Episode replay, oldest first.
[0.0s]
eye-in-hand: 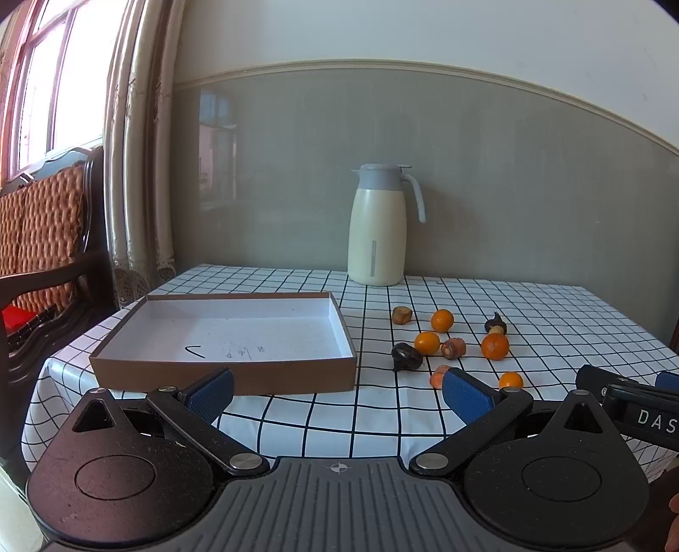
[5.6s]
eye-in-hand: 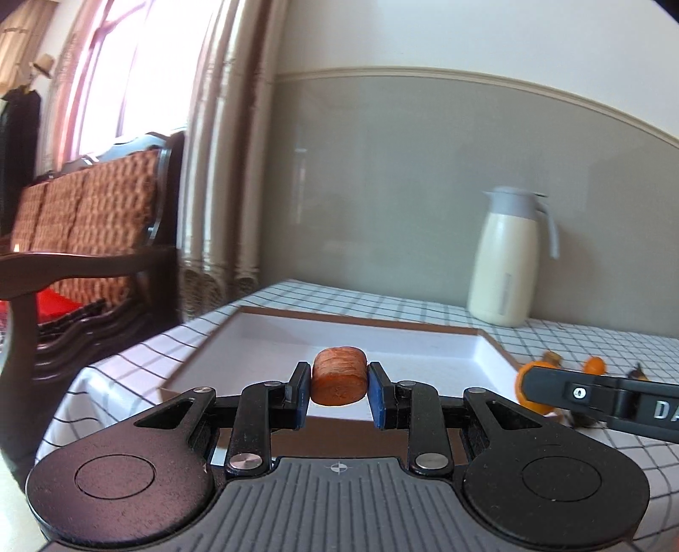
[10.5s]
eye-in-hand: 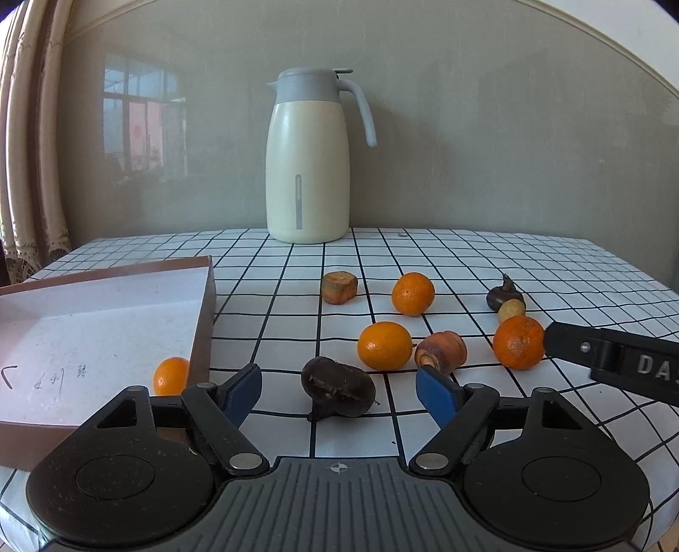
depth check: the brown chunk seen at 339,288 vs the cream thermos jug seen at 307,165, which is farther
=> The cream thermos jug.
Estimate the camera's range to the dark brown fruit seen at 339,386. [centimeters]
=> 15.5 centimetres.
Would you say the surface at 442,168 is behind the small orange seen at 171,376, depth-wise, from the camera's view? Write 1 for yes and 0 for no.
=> 1
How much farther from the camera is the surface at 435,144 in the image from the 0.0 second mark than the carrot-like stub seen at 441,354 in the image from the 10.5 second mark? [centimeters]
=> 50.6 centimetres.
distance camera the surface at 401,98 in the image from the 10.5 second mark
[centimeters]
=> 47.6 centimetres.
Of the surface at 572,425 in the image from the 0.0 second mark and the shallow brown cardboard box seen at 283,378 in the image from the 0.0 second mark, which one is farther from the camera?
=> The shallow brown cardboard box seen at 283,378 in the image from the 0.0 second mark.
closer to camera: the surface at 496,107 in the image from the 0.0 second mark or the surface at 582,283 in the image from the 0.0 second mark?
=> The surface at 496,107 in the image from the 0.0 second mark.
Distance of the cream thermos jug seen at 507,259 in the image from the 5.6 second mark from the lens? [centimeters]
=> 52.4 centimetres.
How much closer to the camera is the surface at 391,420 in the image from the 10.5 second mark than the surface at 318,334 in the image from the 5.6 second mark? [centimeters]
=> 22.9 centimetres.
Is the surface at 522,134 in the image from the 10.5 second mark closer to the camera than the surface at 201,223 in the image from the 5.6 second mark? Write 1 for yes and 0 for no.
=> 1
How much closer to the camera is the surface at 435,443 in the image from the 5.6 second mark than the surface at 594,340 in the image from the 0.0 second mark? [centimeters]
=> 37.2 centimetres.
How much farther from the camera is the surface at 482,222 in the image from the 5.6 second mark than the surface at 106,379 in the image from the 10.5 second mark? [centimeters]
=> 45.8 centimetres.
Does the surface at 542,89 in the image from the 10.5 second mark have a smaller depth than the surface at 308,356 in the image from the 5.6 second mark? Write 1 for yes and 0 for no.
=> 0
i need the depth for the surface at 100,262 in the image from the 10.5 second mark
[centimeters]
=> 40.1 centimetres.
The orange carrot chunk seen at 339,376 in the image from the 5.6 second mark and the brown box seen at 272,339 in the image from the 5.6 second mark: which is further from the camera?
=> The brown box.
